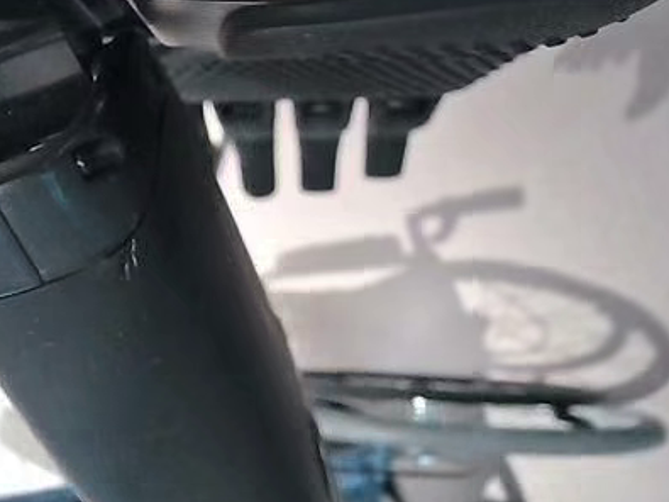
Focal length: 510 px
The spot at pixel (63,350) sits 66 millimetres from the camera.
The spot at pixel (214,287) sits 76 millimetres from the camera.
The spot at pixel (0,363) sits 66 millimetres from the camera.
The spot at pixel (271,326) sits 91 millimetres from the camera.
The spot at pixel (207,431) sits 81 millimetres from the camera.
The spot at pixel (180,275) sits 71 millimetres from the camera.
Measured from the camera, the spot at pixel (71,148) is 57 millimetres away.
Measured in 3D, the distance from the spot at pixel (207,431) to the spot at pixel (71,148) is 49 millimetres.
